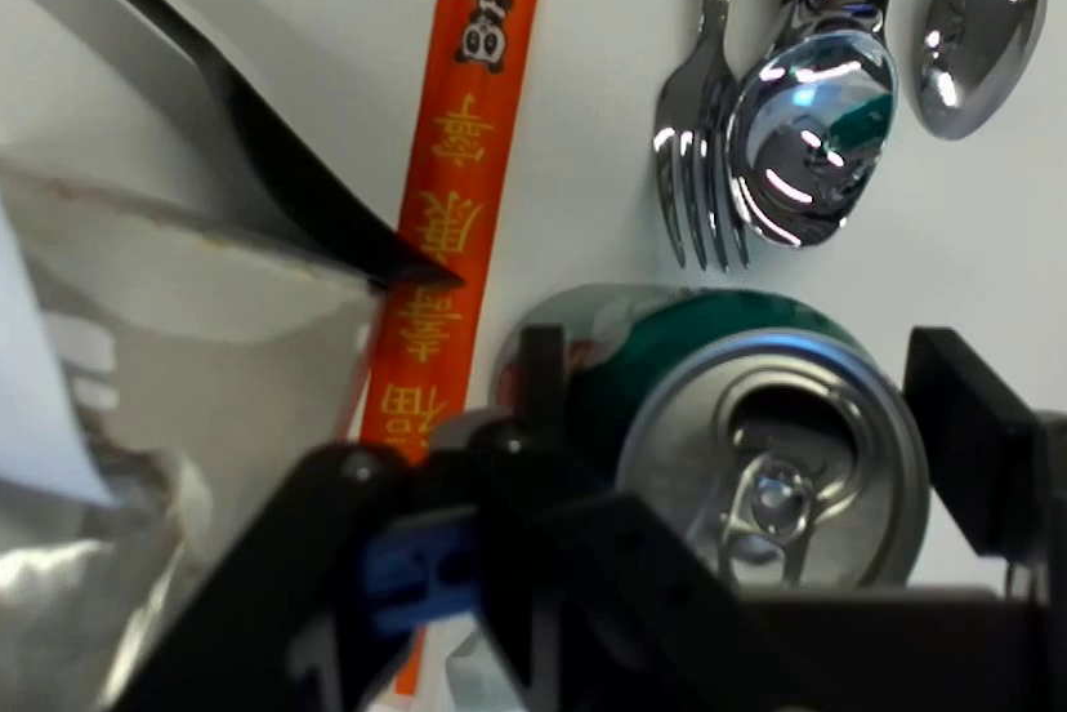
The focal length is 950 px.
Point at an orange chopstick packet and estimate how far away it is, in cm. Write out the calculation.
Position in the image: (463, 142)
Endpoints: (408, 173), (503, 191)
Apparent size = √((503 - 408)² + (191 - 173)²) = 97 px
True size ≈ 2.8 cm
Depth = focal length × true size / apparent size = 950 × 2.8 / 97 = 27.4 cm
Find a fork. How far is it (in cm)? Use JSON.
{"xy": [702, 116], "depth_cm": 27.6}
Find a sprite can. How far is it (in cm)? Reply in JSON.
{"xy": [780, 464], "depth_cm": 15.6}
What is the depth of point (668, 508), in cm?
15.2
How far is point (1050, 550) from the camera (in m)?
0.094
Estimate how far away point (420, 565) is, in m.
0.115
